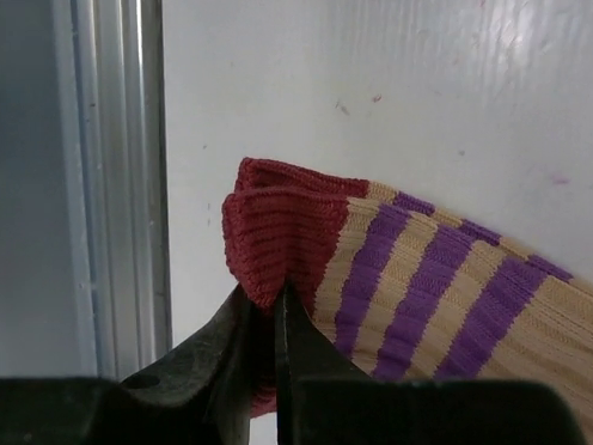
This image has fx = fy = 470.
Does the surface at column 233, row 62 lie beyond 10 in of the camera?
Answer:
No.
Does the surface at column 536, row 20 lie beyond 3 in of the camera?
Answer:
Yes.
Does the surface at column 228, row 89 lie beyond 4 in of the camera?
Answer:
Yes.
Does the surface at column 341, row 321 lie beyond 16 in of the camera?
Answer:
No.
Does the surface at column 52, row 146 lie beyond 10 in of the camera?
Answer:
Yes.
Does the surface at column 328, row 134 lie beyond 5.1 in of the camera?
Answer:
Yes.
